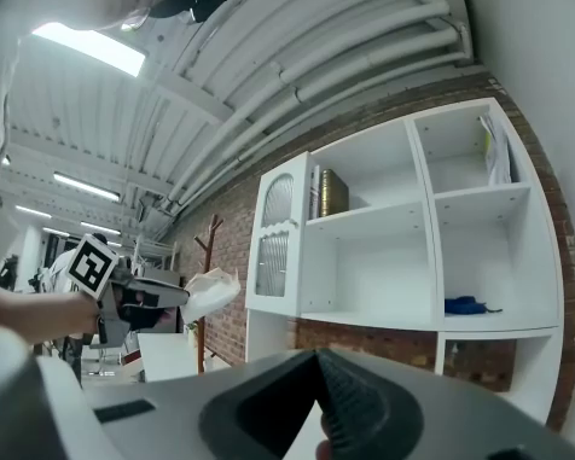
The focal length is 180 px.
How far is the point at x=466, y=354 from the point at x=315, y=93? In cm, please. Around 152.5 cm, point to point.
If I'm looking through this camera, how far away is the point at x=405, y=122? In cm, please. Around 50.0 cm.
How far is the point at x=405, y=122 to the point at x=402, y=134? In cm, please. Estimated: 5.9 cm.
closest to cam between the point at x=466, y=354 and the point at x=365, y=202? Looks like the point at x=466, y=354.
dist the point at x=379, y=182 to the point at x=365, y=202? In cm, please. ~11.0 cm
